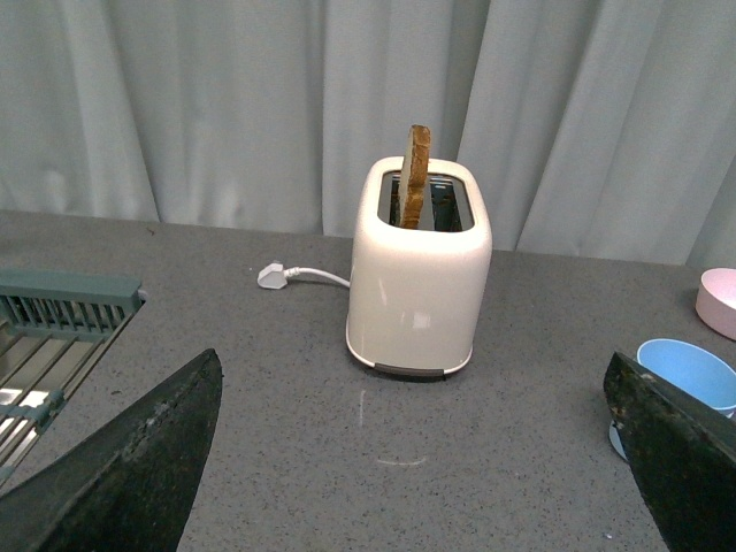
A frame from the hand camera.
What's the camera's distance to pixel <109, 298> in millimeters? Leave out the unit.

574

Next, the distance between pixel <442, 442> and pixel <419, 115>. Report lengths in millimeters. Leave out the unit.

425

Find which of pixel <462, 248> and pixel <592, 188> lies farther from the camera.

pixel <592, 188>

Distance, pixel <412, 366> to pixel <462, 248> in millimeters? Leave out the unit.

136

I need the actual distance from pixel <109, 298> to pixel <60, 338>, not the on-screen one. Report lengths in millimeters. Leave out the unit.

91

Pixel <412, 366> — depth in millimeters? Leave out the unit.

463

